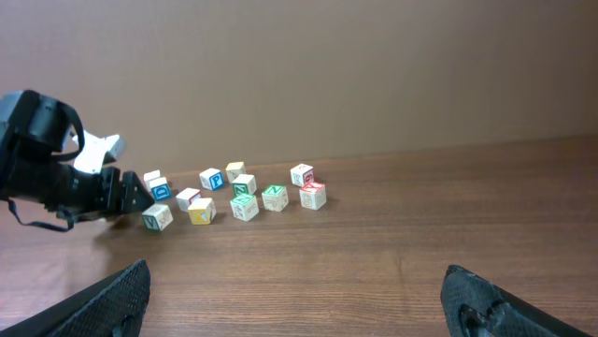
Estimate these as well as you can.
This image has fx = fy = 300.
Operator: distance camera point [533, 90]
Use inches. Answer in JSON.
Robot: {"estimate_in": 21.4}
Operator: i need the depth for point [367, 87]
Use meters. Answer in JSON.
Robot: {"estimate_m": 0.571}
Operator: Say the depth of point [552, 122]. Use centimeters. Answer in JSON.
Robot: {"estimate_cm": 56.3}
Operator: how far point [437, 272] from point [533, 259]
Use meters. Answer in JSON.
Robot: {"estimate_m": 0.102}
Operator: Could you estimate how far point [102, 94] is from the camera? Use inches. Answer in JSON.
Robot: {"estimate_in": 24.6}
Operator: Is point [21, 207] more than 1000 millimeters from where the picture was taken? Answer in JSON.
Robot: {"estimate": false}
